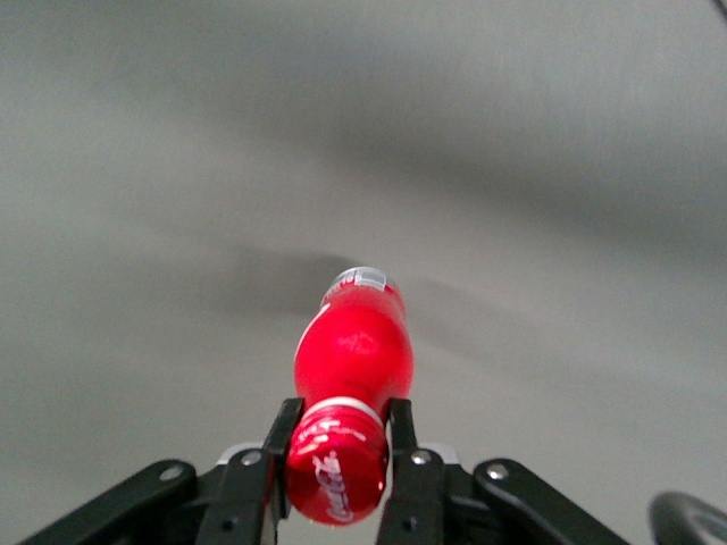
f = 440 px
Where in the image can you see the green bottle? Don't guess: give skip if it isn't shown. skip
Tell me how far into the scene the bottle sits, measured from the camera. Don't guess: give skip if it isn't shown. Maybe 0.159 metres.
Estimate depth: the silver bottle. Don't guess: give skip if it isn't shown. skip
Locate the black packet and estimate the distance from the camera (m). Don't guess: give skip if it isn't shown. skip
